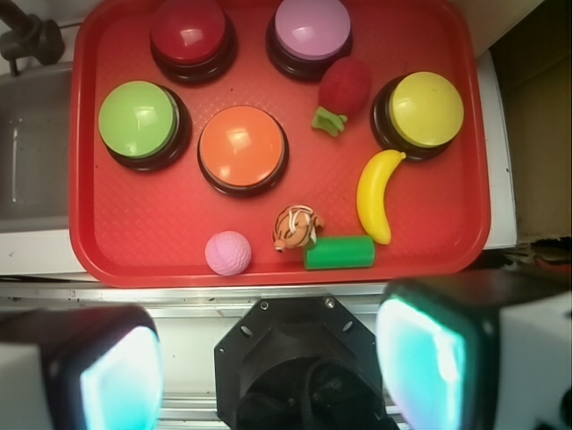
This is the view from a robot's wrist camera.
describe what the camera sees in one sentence A gripper is over a red tray holding five coloured push buttons, a toy banana, a pink ball, a green cylinder, a red toy with a green end and a small brown-and-white figure, with part of a sink at the left.
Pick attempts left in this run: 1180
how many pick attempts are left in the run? 1180 pick attempts
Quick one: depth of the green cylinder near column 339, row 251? 265 mm
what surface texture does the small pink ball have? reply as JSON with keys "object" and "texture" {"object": "pink ball", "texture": "dimpled"}
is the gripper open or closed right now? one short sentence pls The gripper is open.
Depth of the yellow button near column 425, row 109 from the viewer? 256 mm
